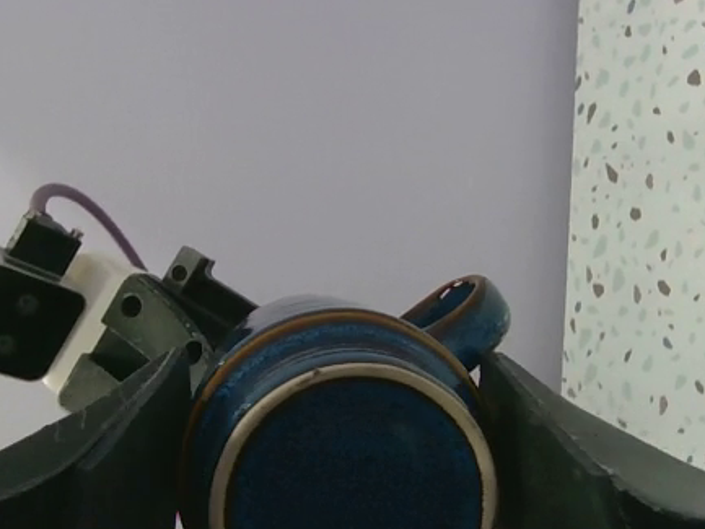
Tell me how far into the scene the point at <12, 275> sits, measured from the camera.
Answer:
0.23 metres
Find the distance between the point at <122, 148> and the camera.
Answer:
0.74 metres
Under 1.3 metres from the camera, the point at <702, 357>? Reply YES or NO.
Answer:
YES
